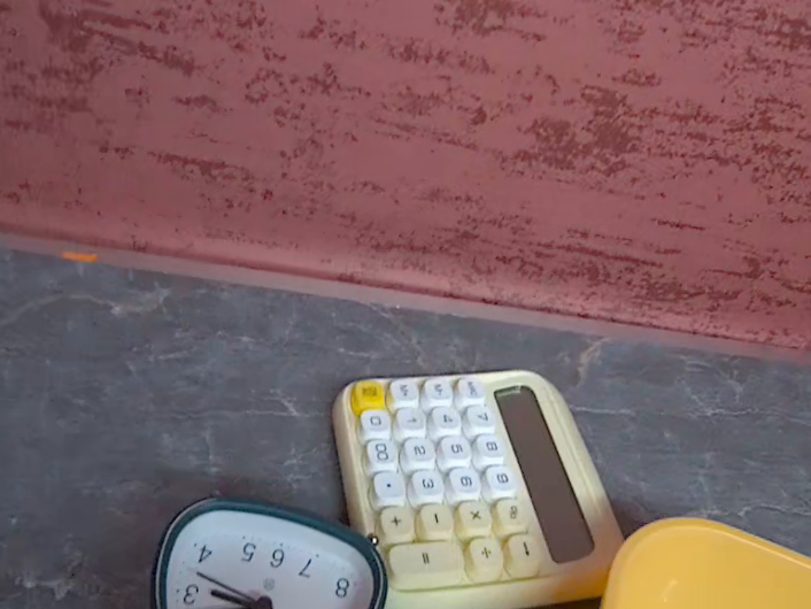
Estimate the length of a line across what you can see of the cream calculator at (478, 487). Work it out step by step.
Actual span ≈ 12.6 cm
Opposite edges: (348, 508), (594, 470)
Span in pixels = √((594 − 348)² + (508 − 470)²) = 249 px
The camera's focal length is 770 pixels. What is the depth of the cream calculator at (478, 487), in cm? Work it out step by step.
Depth = focal length × actual span ÷ span in pixels = 770 × 12.6 ÷ 249 = 39.0 cm
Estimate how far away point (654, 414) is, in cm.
46.8
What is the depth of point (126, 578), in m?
0.33
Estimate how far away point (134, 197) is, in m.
0.48
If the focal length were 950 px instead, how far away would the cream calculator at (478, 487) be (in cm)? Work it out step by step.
Depth = focal length × actual span ÷ span in pixels = 950 × 12.6 ÷ 249 = 48.1 cm
